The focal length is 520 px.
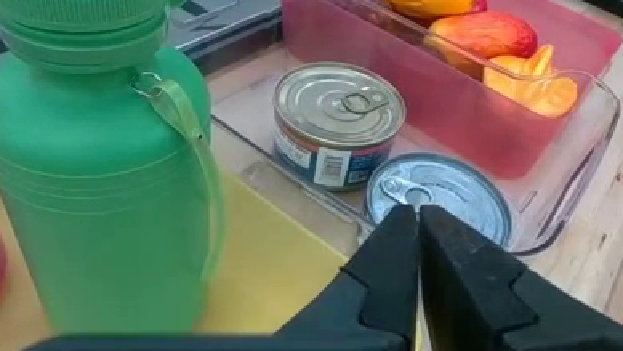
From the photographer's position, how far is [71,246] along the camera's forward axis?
190 millimetres

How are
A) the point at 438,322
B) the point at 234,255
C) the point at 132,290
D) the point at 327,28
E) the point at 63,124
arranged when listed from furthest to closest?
1. the point at 327,28
2. the point at 234,255
3. the point at 132,290
4. the point at 63,124
5. the point at 438,322

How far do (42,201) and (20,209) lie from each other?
0.049 ft

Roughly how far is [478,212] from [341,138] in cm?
9.2

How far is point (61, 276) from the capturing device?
0.205 m

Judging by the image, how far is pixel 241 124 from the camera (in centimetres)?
38.1

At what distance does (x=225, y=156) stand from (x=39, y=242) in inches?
6.74

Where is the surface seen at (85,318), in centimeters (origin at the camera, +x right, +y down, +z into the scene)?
(-8.9, 5.7, 22.4)

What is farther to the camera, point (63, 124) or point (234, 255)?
point (234, 255)

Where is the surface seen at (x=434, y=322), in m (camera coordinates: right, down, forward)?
(0.022, 0.026, 0.090)

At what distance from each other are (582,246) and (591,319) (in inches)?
12.40

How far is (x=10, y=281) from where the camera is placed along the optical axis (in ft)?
0.918

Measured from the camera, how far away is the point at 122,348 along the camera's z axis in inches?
1.48

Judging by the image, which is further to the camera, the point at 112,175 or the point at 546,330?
the point at 112,175

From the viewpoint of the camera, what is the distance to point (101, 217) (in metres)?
0.179

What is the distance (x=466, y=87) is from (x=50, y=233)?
0.262 meters

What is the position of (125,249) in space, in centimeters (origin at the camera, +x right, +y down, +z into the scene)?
(-6.5, 2.6, 19.4)

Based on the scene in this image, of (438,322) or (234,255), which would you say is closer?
(438,322)

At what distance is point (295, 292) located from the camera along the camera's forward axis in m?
0.273

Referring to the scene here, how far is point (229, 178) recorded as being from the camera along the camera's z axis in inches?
9.80

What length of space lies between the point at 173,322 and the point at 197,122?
0.113 m

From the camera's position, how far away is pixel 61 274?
204 millimetres

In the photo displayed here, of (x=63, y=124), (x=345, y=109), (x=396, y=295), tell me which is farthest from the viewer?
(x=345, y=109)
